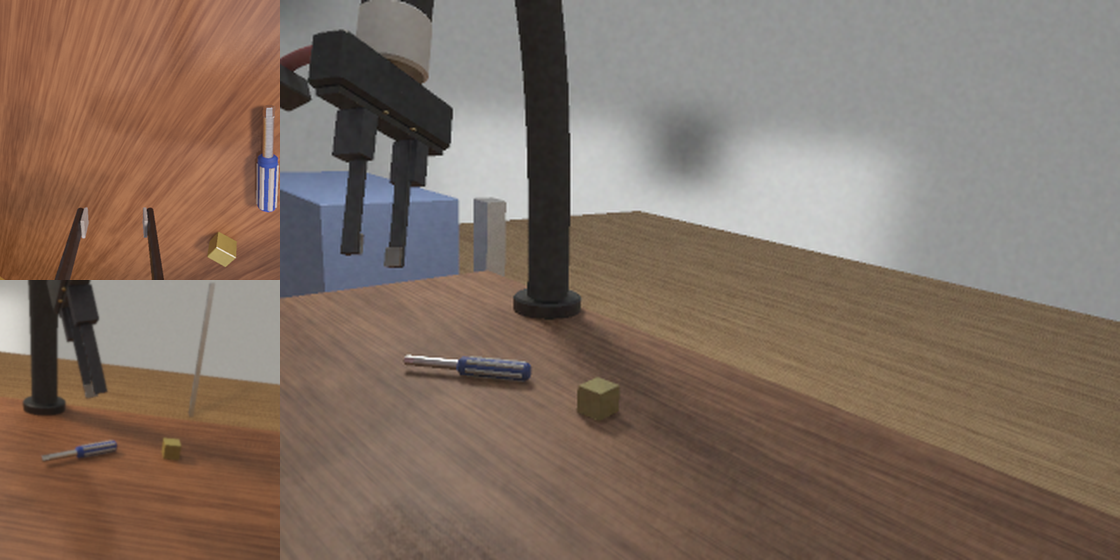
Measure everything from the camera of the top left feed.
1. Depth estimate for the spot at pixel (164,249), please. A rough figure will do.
approximately 41cm
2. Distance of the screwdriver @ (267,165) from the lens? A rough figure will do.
approximately 25cm
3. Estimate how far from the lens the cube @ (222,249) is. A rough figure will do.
approximately 32cm
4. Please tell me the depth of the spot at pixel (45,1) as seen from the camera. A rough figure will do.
approximately 27cm
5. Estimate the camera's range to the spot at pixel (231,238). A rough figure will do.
approximately 34cm
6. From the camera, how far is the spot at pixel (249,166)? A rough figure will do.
approximately 28cm
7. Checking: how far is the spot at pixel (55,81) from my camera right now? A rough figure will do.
approximately 32cm
